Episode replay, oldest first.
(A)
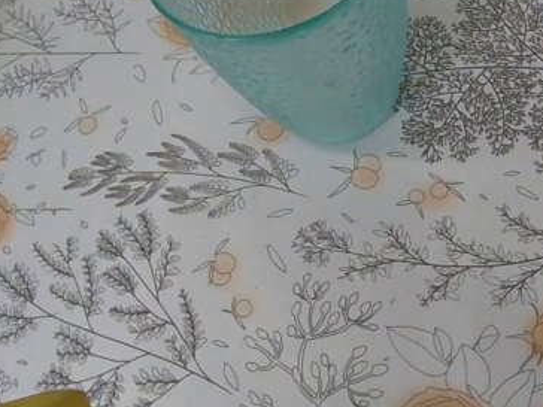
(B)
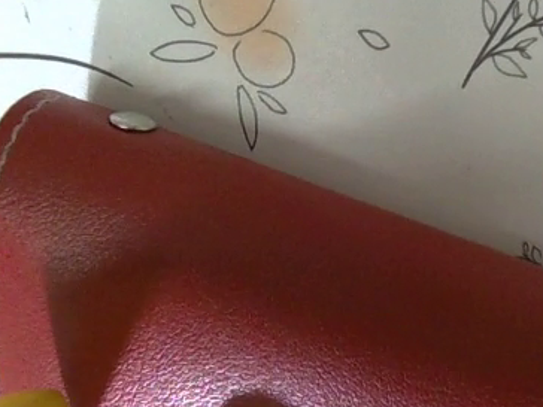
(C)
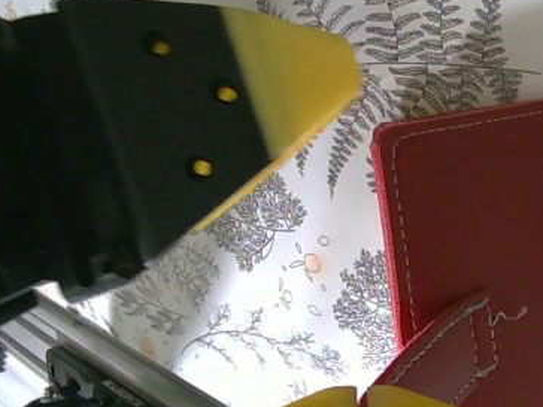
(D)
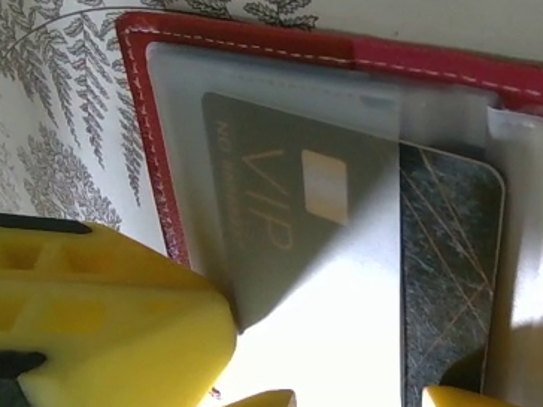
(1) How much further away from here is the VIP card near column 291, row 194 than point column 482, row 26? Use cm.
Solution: 2.9 cm.
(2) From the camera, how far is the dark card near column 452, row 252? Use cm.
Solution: 7.9 cm.
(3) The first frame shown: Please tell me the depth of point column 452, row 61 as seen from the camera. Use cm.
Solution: 23.7 cm.
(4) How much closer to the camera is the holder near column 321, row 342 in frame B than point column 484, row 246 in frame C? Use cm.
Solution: 6.8 cm.
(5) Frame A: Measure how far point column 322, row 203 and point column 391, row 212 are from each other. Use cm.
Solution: 2.8 cm.
